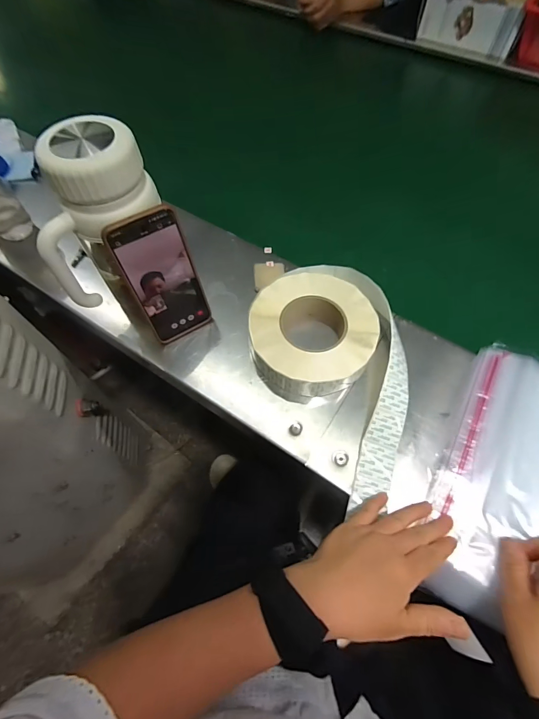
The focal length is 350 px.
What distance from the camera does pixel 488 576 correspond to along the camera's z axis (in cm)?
32.8

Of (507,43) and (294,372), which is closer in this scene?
(294,372)

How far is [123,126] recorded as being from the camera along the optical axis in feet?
1.070

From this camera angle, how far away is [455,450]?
381 millimetres

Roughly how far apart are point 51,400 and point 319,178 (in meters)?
0.748

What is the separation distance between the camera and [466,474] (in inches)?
14.46

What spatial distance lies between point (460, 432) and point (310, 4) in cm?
110.1

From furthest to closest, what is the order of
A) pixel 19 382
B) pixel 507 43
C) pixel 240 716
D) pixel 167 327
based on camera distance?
pixel 507 43, pixel 19 382, pixel 167 327, pixel 240 716

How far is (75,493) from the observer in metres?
0.725

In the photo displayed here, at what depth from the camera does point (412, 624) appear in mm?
266

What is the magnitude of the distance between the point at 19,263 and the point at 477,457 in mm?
711

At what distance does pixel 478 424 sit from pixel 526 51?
37.12 inches

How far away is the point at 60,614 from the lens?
2.996 ft

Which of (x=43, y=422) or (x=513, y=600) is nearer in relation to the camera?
(x=513, y=600)

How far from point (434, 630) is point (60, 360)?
63.4 cm

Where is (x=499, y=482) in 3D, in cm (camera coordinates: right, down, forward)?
(24.2, 12.9, 36.6)

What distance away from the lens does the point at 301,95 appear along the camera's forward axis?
0.798 m

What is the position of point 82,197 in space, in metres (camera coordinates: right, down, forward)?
(-0.169, -0.146, 0.316)

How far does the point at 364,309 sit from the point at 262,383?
0.513 feet

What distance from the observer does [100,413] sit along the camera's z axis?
75.1 cm

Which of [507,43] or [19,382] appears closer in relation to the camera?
[19,382]

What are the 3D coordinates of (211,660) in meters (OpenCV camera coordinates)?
(-0.041, 0.212, 0.247)

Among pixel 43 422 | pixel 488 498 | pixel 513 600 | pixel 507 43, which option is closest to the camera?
pixel 513 600
